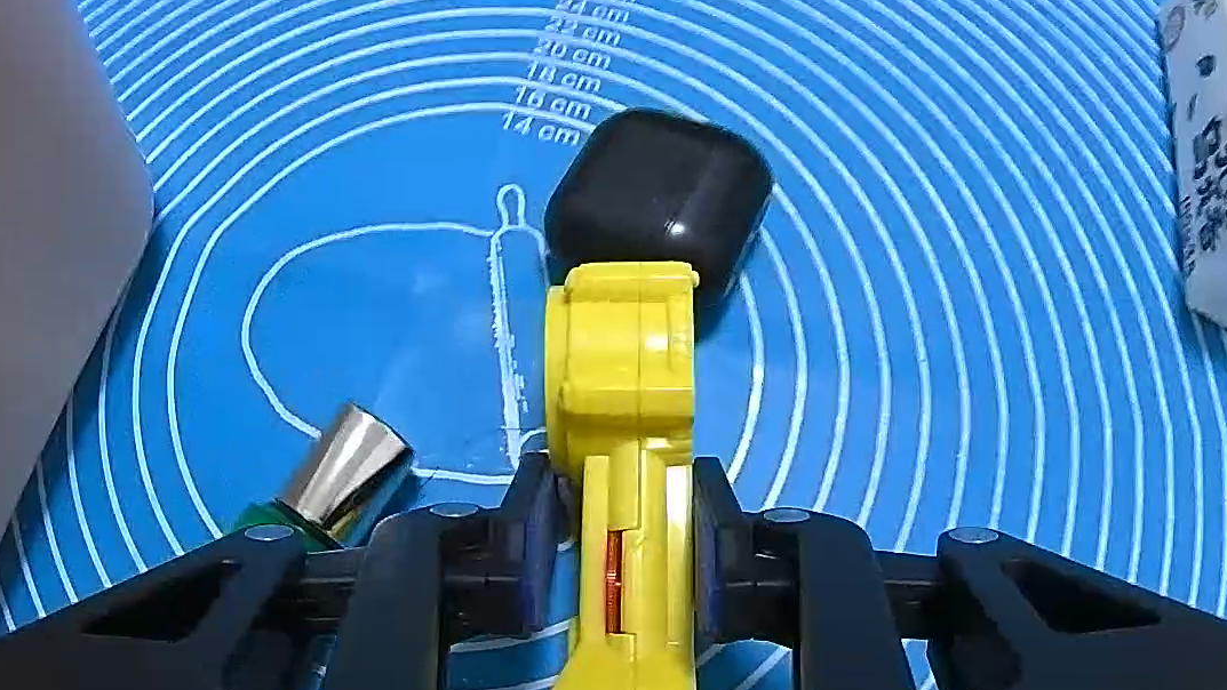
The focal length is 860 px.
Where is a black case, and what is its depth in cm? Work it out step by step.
Location: (658, 202)
Endpoints: (560, 181), (754, 243)
Apparent size = sqrt((754 - 560)^2 + (243 - 181)^2) = 204 px
True size: about 4.3 cm
Depth = focal length * true size / apparent size = 860 * 4.3 / 204 = 18.1 cm
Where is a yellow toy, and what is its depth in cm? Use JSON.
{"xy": [629, 396], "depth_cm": 12.4}
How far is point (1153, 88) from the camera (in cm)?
23.8
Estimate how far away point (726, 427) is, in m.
0.18
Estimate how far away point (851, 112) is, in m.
0.22
